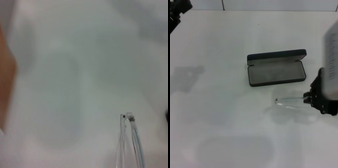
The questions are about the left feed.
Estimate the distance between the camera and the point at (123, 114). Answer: Seen from the camera, the point at (123, 114) lies at a depth of 33.1 centimetres.
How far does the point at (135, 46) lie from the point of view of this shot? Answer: Along the camera's viewing axis, the point at (135, 46) is 40.2 centimetres out.
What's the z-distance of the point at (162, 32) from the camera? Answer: Looking through the camera, the point at (162, 32) is about 43.6 centimetres away.
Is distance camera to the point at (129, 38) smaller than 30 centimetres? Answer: no
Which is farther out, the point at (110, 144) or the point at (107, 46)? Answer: Seen from the camera, of the point at (110, 144) and the point at (107, 46) the further one is the point at (107, 46).
